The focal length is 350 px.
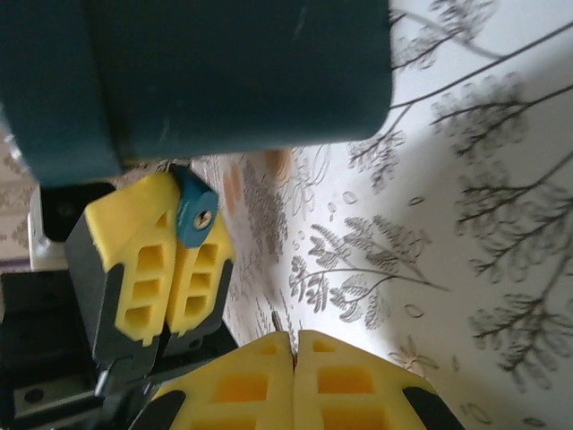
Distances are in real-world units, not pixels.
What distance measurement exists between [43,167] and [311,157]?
0.272 ft

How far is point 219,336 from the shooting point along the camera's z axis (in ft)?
0.60

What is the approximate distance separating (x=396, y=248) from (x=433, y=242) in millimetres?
14

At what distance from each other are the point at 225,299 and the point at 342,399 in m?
0.11

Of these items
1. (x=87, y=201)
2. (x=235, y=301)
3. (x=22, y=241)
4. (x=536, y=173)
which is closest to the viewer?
(x=536, y=173)

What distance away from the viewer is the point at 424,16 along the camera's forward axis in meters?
0.07

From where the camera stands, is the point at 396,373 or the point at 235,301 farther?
the point at 235,301

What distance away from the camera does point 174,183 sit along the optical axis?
0.13m

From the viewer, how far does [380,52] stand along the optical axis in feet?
0.25

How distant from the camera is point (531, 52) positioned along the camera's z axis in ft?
0.16

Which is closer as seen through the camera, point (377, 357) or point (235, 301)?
point (377, 357)

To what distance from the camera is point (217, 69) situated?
0.217 ft

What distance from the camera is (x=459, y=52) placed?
60 millimetres

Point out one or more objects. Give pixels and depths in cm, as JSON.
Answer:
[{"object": "padlock", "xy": [195, 216], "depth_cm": 13.1}]

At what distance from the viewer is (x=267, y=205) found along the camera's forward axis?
7.52 inches

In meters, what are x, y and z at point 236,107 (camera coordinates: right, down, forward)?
(-0.010, -0.021, 0.070)

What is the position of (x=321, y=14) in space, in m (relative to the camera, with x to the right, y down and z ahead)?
(0.007, -0.040, 0.069)

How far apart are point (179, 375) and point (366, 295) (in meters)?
0.11
